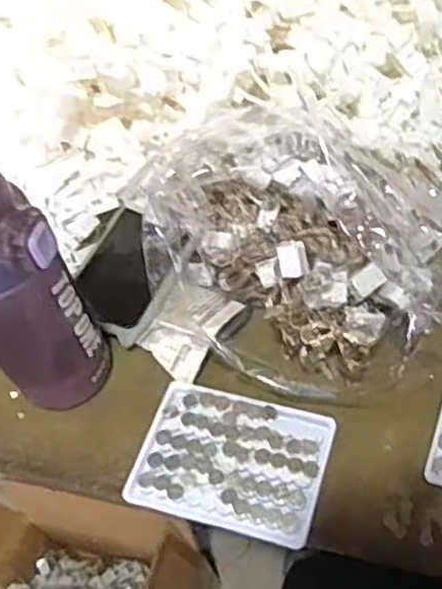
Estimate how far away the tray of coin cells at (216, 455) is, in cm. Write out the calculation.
Edge pixels: (145, 436), (321, 486)
Actual span ≈ 13.1 cm
Span in the image = sqrt((321 - 145)^2 + (486 - 436)^2) = 183 px
Focal length ≈ 680 px
Depth = focal length * actual span / span in the image = 680 * 13.1 / 183 = 48.7 cm
